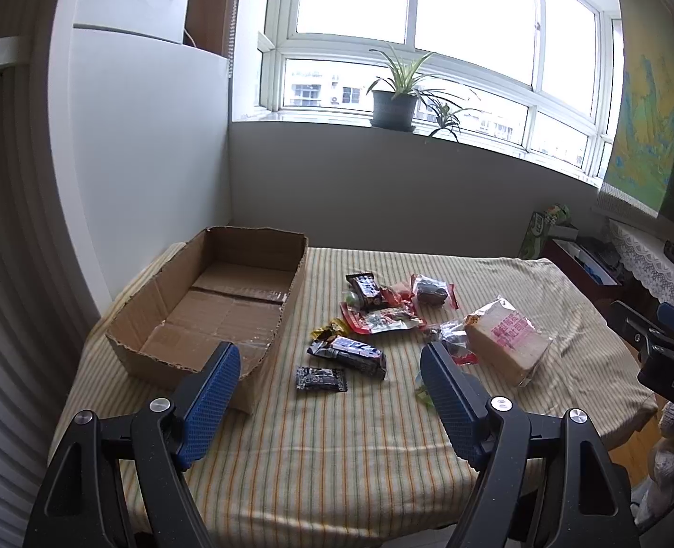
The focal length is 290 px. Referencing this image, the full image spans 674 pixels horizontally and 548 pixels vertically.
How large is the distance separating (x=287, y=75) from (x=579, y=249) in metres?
1.613

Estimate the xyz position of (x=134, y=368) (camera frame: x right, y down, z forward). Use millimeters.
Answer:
(-203, 97, 229)

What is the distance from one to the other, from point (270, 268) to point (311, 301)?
0.309 ft

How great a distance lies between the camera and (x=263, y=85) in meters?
1.242

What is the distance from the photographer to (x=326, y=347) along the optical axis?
1.008ft

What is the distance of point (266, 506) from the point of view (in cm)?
16.8

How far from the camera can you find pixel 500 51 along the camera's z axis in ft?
3.878

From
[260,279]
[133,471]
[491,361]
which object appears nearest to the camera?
[133,471]

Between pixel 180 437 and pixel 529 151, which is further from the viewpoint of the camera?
pixel 529 151

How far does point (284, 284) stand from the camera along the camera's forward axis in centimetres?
40.7

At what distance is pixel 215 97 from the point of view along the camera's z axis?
0.604 m

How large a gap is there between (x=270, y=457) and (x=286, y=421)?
0.041m

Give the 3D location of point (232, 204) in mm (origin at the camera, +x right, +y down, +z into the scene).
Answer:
(-338, -224, 884)

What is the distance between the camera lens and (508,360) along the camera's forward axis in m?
0.286

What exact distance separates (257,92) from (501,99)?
4.716 feet

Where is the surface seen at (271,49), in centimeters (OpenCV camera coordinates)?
(-32.8, -114.8, 114.3)

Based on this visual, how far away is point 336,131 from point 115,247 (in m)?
0.670

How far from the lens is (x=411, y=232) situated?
96.9 centimetres

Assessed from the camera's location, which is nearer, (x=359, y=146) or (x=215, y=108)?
(x=215, y=108)

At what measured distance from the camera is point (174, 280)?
34.2 cm

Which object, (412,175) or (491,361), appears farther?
(412,175)

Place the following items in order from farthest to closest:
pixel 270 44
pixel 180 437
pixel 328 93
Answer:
pixel 328 93 → pixel 270 44 → pixel 180 437

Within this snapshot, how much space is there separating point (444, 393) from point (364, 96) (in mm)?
1650
